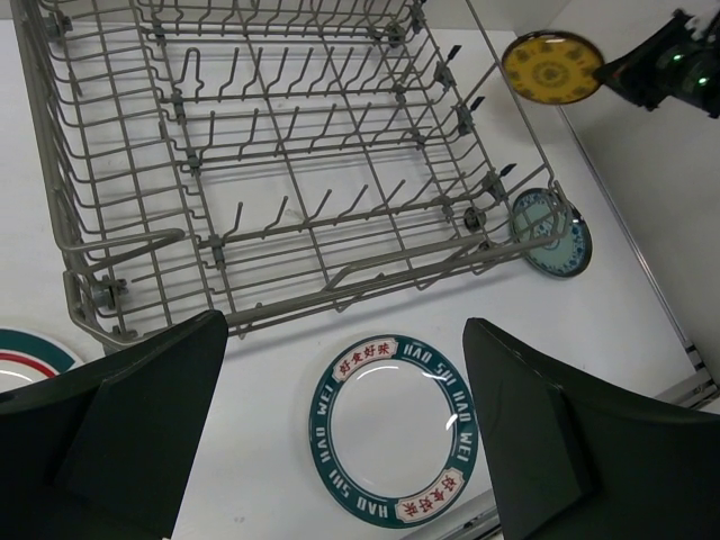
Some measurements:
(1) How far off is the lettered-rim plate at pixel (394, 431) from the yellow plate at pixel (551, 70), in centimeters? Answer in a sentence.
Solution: The distance is about 56.3 cm.
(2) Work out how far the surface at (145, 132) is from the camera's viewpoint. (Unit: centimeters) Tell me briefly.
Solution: Somewhere near 49.7 cm.
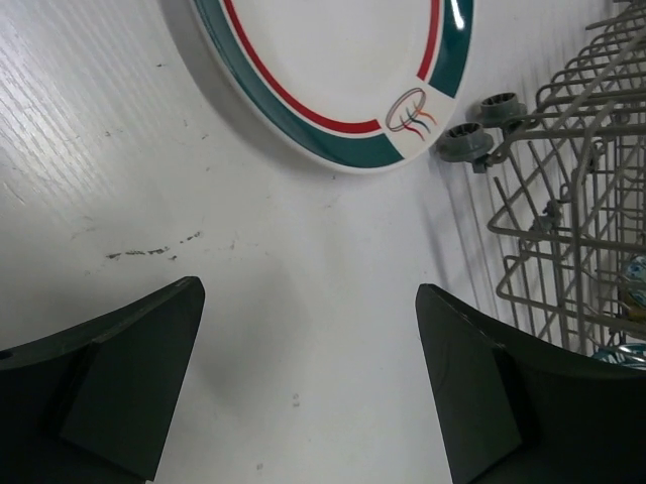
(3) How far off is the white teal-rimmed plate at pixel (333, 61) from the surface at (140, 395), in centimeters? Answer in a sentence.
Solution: The distance is about 18.6 cm.
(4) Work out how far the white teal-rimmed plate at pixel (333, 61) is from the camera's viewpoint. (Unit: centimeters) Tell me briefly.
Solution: Somewhere near 21.4 cm.
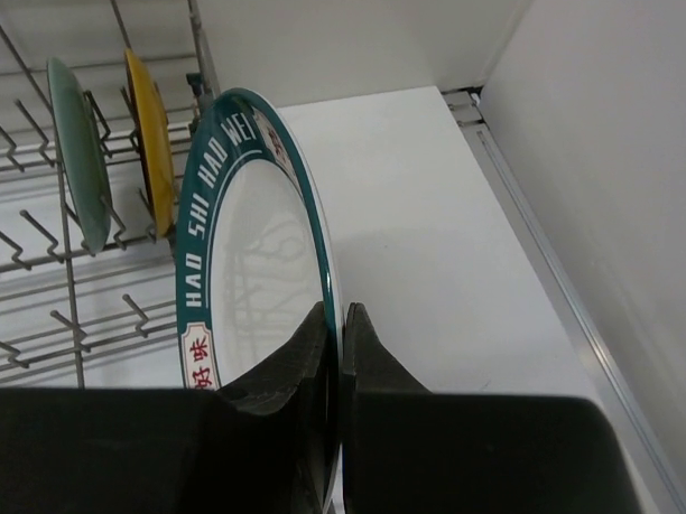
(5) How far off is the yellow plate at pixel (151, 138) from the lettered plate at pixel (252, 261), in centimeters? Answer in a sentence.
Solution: The distance is about 13.7 cm.
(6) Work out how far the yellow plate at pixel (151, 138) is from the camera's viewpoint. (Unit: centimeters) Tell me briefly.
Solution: Somewhere near 30.4 cm.
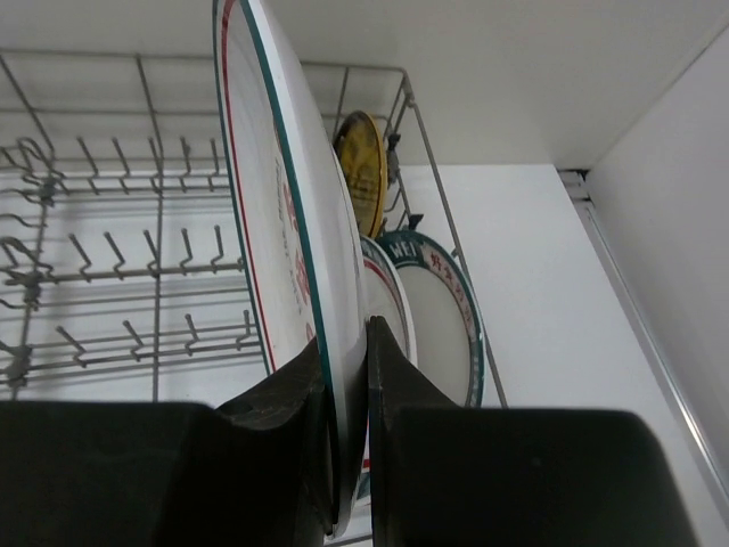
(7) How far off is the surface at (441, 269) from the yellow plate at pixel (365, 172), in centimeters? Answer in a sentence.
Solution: The distance is about 17.1 cm.
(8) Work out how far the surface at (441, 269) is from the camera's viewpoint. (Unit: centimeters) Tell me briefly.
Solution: Somewhere near 32.2 cm.
